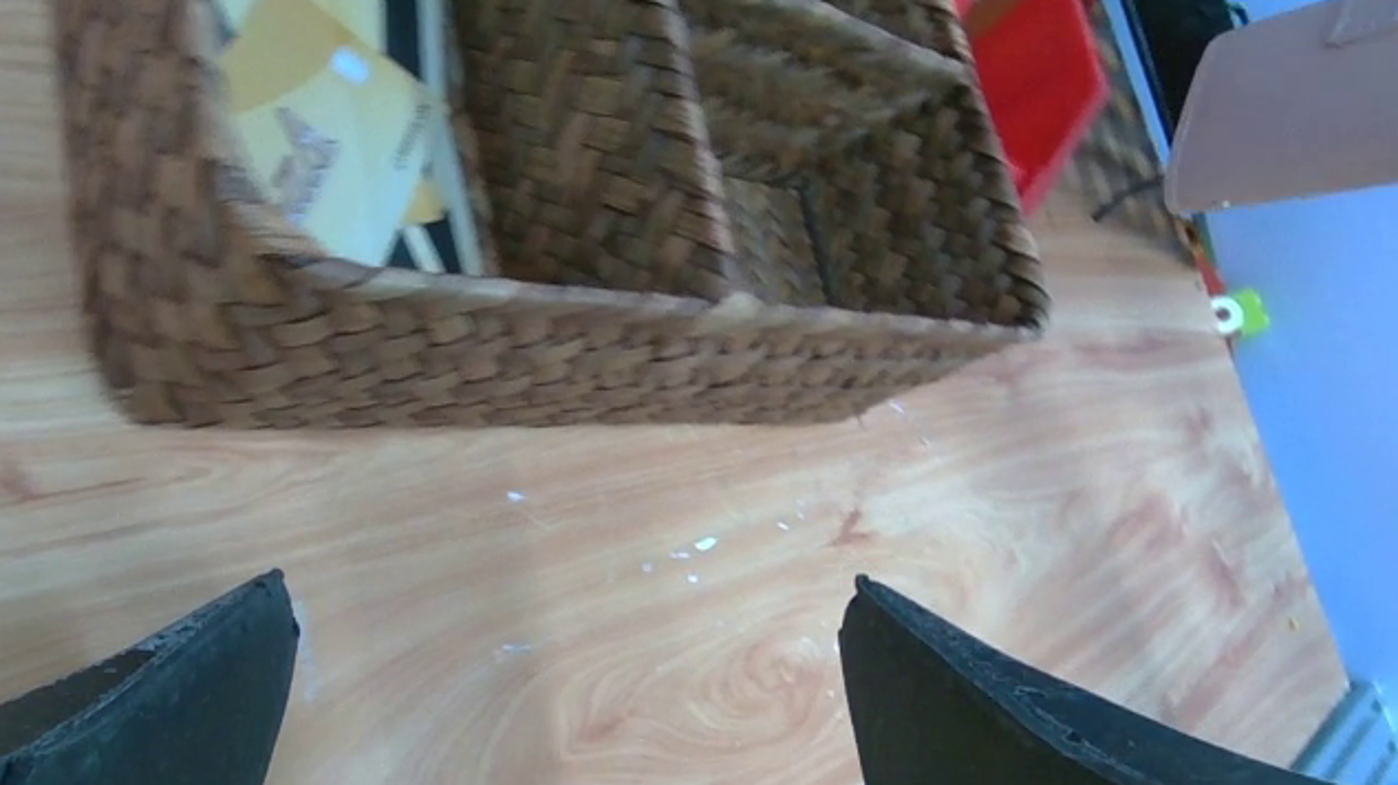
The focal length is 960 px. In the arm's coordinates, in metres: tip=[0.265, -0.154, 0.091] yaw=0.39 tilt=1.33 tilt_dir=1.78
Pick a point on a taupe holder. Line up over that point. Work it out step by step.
Taupe holder: at (1324, 104)
Where the gripper would land: (353, 677)
Error right in the image ≈ 0.242 m
Error up in the image ≈ 0.185 m
Image right, in the arm's axes = (cos(yaw), sin(yaw)) = (cos(0.39), sin(0.39)) = (0.925, 0.380)
Image up, in the arm's axes = (-sin(yaw), cos(yaw)) = (-0.380, 0.925)
Move = error right × image right + error up × image up = 0.242 × (0.925, 0.380) + 0.185 × (-0.380, 0.925) = (0.154, 0.263) m
Target = tip + move = (0.265, -0.154) + (0.154, 0.263) = (0.419, 0.109) m
Length of the move = √(0.154² + 0.263²) = 0.305 m
Lined up before moving (within 0.02 m)? 0.305 ≥ 0.02, so no
